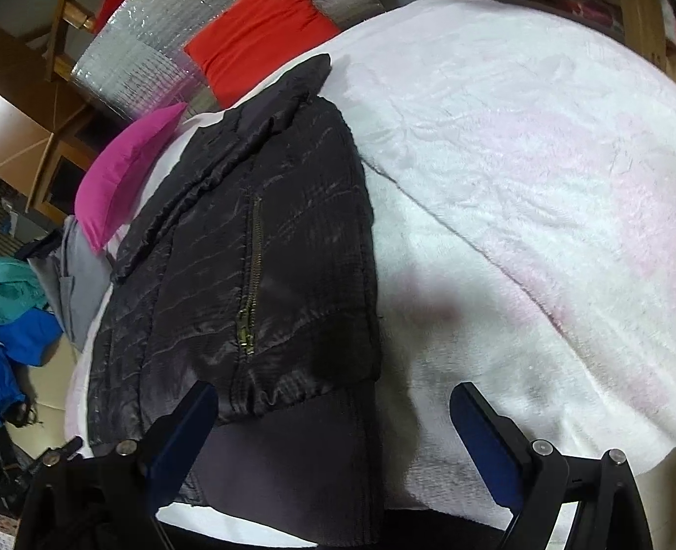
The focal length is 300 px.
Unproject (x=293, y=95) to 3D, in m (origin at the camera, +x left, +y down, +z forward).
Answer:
(0.048, -0.204, 0.299)

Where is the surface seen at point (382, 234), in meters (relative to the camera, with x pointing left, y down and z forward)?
(-0.027, -0.025, 0.185)

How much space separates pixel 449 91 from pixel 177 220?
1.200 feet

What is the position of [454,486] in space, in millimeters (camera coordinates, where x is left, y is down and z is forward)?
(-50, 87, 98)

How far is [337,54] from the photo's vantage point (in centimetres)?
41.3

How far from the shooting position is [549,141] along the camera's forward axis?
0.150m

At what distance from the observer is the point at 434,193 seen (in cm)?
17.5

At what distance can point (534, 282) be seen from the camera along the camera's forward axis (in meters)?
0.119

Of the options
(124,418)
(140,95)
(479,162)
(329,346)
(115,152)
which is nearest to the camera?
(329,346)

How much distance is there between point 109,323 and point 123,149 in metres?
0.407

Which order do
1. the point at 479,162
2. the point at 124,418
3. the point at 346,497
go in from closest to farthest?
the point at 346,497 < the point at 479,162 < the point at 124,418

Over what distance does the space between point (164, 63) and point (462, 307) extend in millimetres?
1152

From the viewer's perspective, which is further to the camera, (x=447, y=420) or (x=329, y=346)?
(x=329, y=346)

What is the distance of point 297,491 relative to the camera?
116 mm

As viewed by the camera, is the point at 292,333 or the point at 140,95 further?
the point at 140,95

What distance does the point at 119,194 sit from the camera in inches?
21.46

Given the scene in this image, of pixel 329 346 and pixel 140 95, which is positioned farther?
pixel 140 95

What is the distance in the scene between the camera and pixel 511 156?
0.528ft

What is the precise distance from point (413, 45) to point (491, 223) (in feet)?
0.988

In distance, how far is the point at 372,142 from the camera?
0.236 m

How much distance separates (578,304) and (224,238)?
9.92 inches

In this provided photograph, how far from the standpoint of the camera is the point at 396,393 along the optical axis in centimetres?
13.4

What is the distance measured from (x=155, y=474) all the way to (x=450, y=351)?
124 mm
